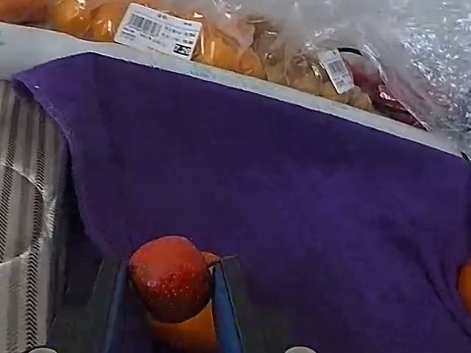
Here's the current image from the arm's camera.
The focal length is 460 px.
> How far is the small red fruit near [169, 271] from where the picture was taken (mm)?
Approximately 113 millimetres.
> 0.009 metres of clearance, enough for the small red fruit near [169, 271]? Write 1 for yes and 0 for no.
0
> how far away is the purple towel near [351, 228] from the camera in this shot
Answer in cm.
Approximately 25.8 centimetres.
